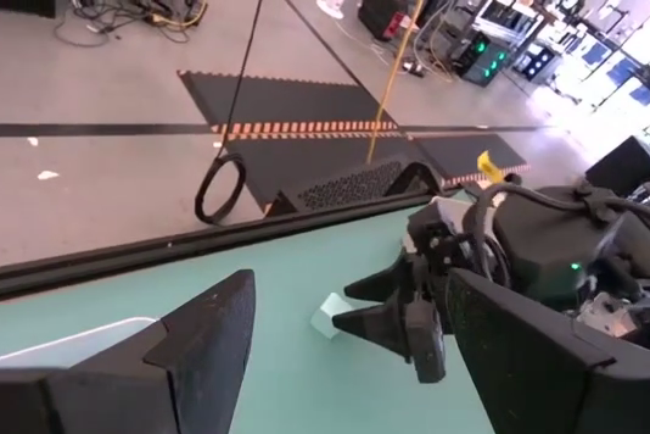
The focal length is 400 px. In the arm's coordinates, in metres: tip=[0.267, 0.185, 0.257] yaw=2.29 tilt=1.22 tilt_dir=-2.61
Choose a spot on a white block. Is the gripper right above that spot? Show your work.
White block: at (334, 302)
Spot straight below the gripper: below the image
Gap right in the image ≈ 0.119 m
Gap up in the image ≈ 0.177 m
Image right, in the arm's axes = (cos(yaw), sin(yaw)) = (cos(2.29), sin(2.29)) = (-0.659, 0.752)
Image up, in the arm's axes = (-sin(yaw), cos(yaw)) = (-0.752, -0.659)
Move = gap right · image right + gap up · image up = 0.119 · (-0.659, 0.752) + 0.177 · (-0.752, -0.659) = (-0.212, -0.027) m
Target = tip + move = (0.267, 0.185) + (-0.212, -0.027) = (0.055, 0.158) m
Length of the move = √((-0.212)² + (-0.027)²) = 0.214 m
Lined up (within 0.02 m)? 0.214 ≥ 0.02, so no
